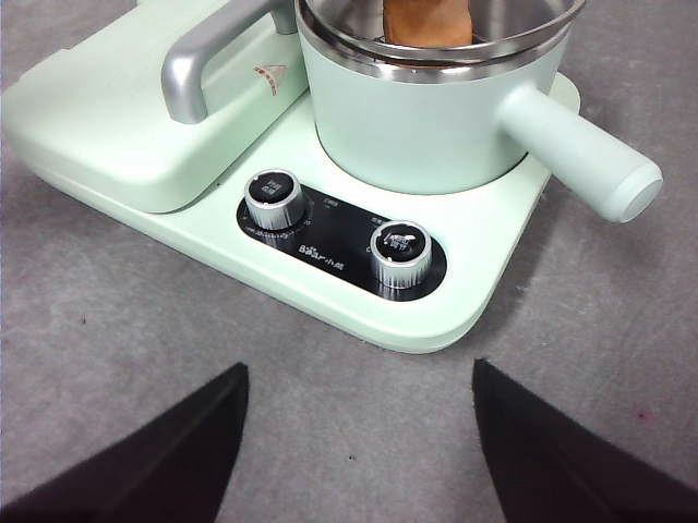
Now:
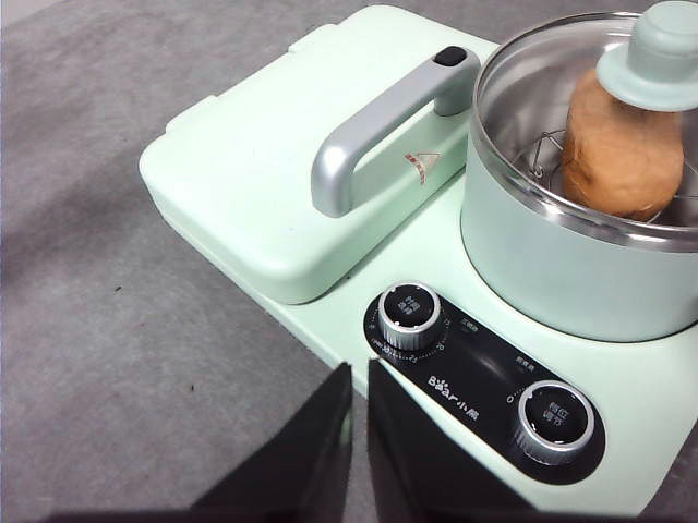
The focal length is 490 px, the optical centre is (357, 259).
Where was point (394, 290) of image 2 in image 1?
[257, 178]
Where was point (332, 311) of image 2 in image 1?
[205, 212]
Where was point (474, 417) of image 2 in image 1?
[341, 268]
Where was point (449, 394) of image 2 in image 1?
[318, 256]
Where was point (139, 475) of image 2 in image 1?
[39, 404]
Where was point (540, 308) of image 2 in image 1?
[385, 175]
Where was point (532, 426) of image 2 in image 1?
[384, 256]
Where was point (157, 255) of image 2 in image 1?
[31, 215]
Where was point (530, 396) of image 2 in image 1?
[379, 234]
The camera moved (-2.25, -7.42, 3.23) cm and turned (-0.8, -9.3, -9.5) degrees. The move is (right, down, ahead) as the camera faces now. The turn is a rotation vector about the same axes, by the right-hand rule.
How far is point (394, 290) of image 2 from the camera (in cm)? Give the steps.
Same point in image 1: (257, 178)
Lens distortion: small
Without the rotation = (257, 178) rotated by (0.8, 9.3, 9.5) degrees = (352, 164)
Disparity in y = 164 - 290 = -126 px
Pixels from centre = 164 - 259 = -95 px
Depth = (focal length · move down - pixels from centre · move ahead) / disparity = (490 · (-7.42) - (-95) · 3.23) / (-126) = (-3635.8 - (-306.85)) / (-126) = -3328.95 / (-126) = 26.4 cm
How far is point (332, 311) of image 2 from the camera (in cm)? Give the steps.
Same point in image 1: (205, 212)
Lens distortion: small
Without the rotation = (205, 212) rotated by (0.8, 9.3, 9.5) degrees = (298, 190)
Disparity in y = 190 - 311 = -121 px
Pixels from centre = 190 - 259 = -69 px
Depth = (focal length · move down - pixels from centre · move ahead) / disparity = (490 · (-7.42) - (-69) · 3.23) / (-121) = (-3635.8 - (-222.87)) / (-121) = -3412.93 / (-121) = 28.2 cm
